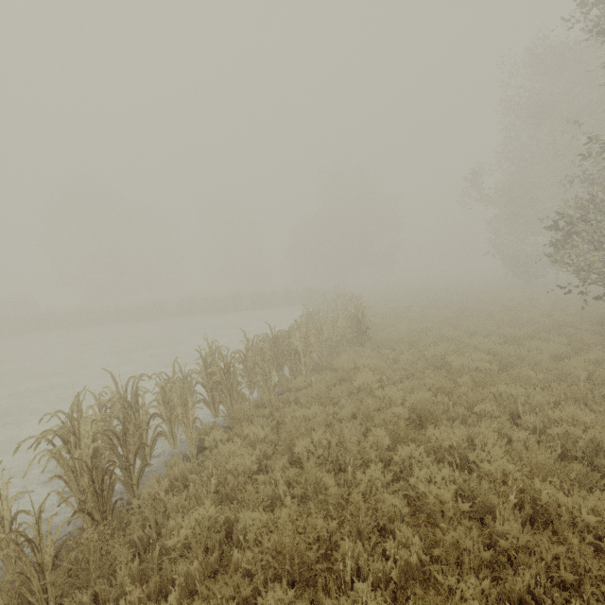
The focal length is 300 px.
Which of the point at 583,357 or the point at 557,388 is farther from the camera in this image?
the point at 583,357

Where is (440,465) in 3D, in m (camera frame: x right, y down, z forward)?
(1.95, 2.32, 4.30)

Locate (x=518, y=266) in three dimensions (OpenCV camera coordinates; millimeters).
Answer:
(19202, -3235, 26891)

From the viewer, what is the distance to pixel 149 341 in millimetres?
20281

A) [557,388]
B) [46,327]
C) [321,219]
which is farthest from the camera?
[321,219]

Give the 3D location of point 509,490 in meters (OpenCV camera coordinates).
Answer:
(2.83, 2.56, 4.13)

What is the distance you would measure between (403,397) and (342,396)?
1.47 m

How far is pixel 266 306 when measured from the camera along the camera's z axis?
29703 millimetres

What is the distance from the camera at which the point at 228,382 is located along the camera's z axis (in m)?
7.27

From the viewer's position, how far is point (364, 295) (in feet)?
102

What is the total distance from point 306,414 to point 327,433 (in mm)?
1167

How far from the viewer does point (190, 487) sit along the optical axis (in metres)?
4.95

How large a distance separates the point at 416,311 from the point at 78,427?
1800cm

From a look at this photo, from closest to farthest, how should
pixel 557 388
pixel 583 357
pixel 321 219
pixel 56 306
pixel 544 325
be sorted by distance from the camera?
pixel 557 388 → pixel 583 357 → pixel 544 325 → pixel 321 219 → pixel 56 306

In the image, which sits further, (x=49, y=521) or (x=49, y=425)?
(x=49, y=425)

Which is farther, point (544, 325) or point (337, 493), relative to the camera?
point (544, 325)

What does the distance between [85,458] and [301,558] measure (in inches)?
139

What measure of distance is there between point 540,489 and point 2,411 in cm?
1505

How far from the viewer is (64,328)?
1082 inches
